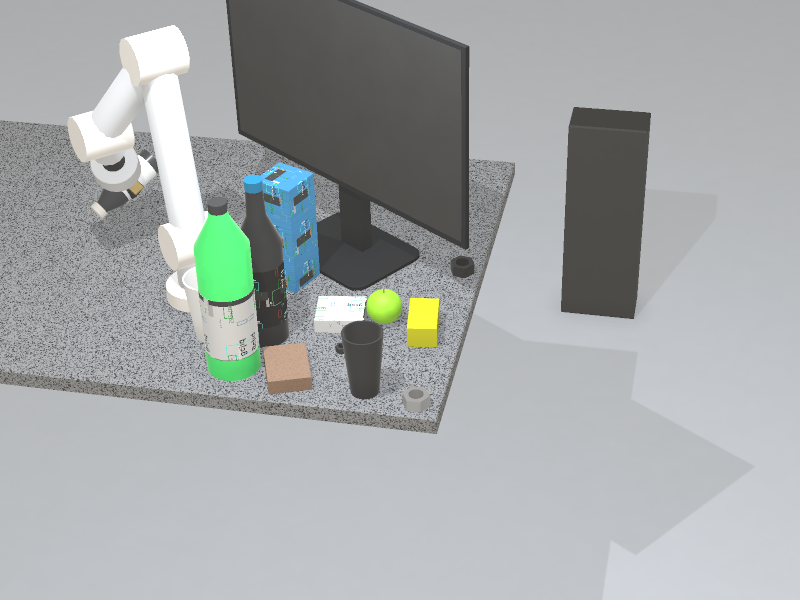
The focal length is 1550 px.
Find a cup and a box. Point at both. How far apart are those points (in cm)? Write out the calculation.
Cup: at (363, 357), depth ≈ 240.2 cm
Box: at (338, 312), depth ≈ 261.3 cm
Gap across the image ≈ 8.3 cm
Depth gap = 261.3 − 240.2 = 21.1 cm
Total distance = √(gap across the image² + depth gap²) = √(8.3² + 21.1²) = 22.7 cm
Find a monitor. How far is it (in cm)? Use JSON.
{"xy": [358, 121], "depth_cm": 262.6}
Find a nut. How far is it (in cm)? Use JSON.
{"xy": [416, 399], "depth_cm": 242.2}
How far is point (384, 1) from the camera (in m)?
5.964
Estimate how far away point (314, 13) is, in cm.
259.0
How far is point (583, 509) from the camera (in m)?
3.562
